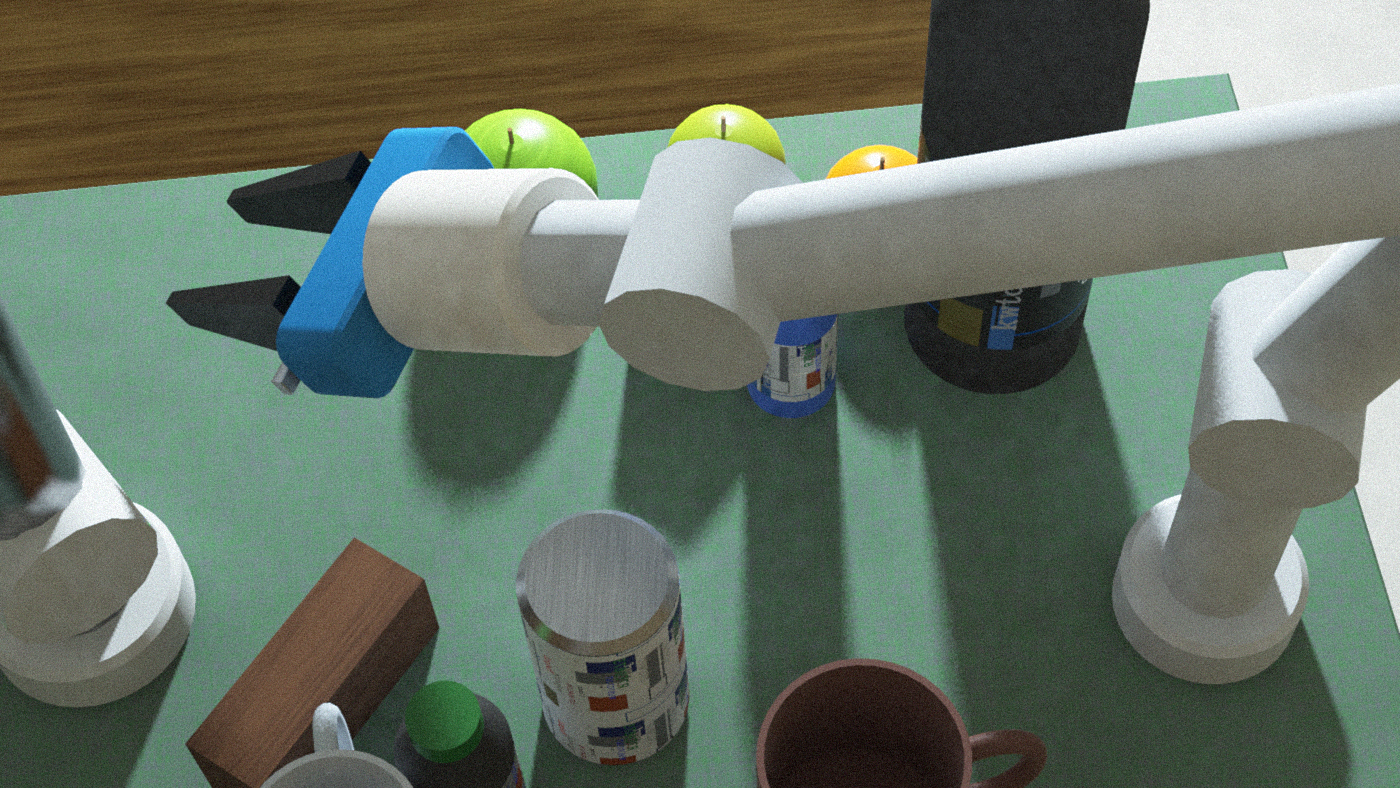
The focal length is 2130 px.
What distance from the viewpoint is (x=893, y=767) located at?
933mm

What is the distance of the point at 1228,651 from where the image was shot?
3.035 ft

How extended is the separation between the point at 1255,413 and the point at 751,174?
20.4 centimetres

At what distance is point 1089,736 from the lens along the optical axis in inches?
37.08

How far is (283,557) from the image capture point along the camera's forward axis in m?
1.002

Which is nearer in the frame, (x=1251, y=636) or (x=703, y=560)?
(x=1251, y=636)

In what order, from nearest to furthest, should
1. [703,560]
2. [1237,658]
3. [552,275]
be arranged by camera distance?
[552,275] → [1237,658] → [703,560]

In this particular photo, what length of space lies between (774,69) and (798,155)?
41.5 centimetres

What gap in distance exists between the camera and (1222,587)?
0.908 m

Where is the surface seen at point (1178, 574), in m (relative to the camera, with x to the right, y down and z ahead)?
(0.207, 0.078, 0.923)

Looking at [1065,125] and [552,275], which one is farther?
[1065,125]

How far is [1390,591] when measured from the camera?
1.853 meters

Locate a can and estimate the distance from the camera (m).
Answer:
(605, 635), 0.841 m

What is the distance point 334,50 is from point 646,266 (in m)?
0.769

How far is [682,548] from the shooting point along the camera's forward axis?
998mm

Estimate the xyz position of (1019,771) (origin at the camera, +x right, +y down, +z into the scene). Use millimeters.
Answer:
(134, 158, 891)

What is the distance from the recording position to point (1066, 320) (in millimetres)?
1001

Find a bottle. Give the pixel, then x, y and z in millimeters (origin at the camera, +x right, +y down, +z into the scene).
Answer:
[455, 741], at (-97, 137, 841)

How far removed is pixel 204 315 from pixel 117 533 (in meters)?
0.100
